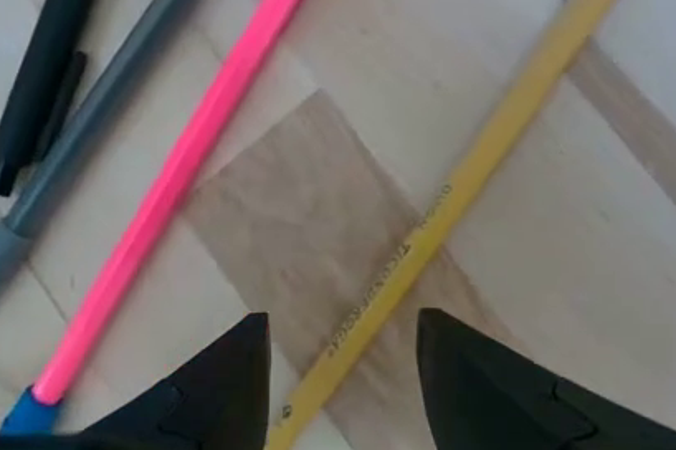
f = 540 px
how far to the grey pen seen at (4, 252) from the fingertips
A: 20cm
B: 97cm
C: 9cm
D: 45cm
C
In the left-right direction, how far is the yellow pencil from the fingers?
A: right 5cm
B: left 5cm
A
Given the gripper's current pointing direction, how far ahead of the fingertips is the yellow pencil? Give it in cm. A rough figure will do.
3cm
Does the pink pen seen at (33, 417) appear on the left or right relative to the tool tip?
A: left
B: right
A
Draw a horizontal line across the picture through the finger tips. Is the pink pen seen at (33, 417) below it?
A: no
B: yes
B
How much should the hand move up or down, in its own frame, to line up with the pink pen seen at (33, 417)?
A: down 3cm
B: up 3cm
A
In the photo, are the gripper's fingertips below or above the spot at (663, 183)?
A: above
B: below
B
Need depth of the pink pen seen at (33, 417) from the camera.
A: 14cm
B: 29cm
A
